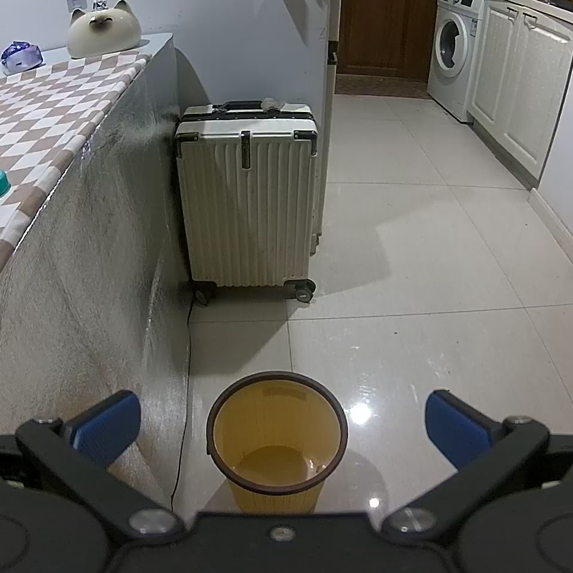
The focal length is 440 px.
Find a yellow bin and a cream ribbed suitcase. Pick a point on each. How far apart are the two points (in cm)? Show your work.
Yellow bin: pixel (275, 426), depth ~ 91.6 cm
Cream ribbed suitcase: pixel (248, 165), depth ~ 103.6 cm
Difference across the image ~ 59.2 cm
Depth difference = 103.6 - 91.6 = 12.0 cm
Distance = sqrt(difference across the image**2 + depth difference**2) = sqrt(59.2**2 + 12.0**2) = 60.4 cm
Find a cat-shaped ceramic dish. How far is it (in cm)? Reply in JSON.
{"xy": [109, 30], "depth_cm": 80.1}
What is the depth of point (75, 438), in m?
0.092
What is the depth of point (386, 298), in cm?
136.0
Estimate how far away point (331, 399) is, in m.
0.788
